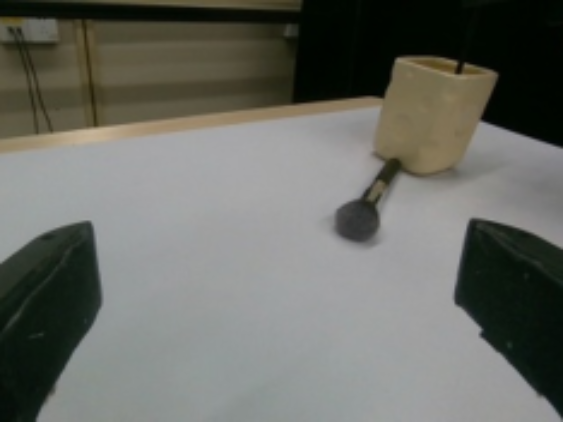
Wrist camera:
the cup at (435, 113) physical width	3.9 inches
